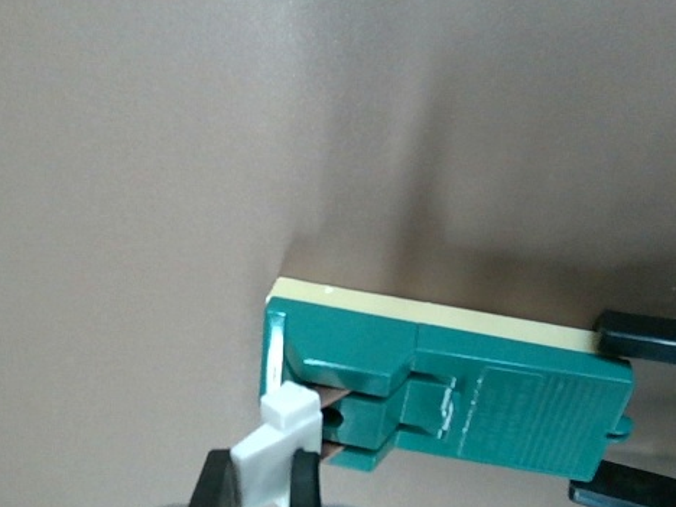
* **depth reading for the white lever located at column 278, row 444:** 0.150 metres
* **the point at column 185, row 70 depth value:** 0.181 metres
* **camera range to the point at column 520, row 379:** 0.173 metres
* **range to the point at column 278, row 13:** 0.171 metres
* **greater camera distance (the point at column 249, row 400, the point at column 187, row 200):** the point at column 249, row 400
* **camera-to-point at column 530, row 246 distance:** 0.187 metres
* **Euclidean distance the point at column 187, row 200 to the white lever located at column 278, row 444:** 0.094 metres
